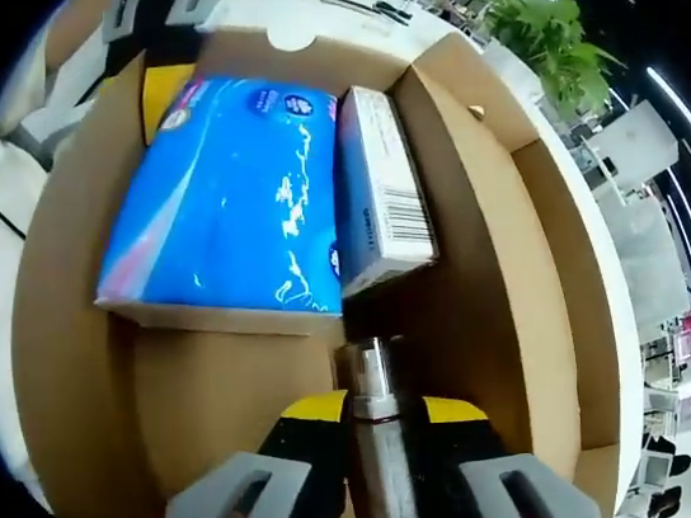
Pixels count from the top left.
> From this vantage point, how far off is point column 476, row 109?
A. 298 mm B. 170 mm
B.
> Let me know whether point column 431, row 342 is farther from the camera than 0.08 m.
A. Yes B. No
A.
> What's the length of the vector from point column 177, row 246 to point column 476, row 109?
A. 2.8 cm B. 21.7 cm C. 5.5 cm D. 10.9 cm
B.
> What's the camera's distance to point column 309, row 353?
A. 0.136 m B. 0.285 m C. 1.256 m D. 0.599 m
A.
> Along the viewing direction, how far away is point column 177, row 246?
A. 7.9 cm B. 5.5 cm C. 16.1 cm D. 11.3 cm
A.
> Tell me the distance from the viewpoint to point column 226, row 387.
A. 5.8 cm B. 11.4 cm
B.
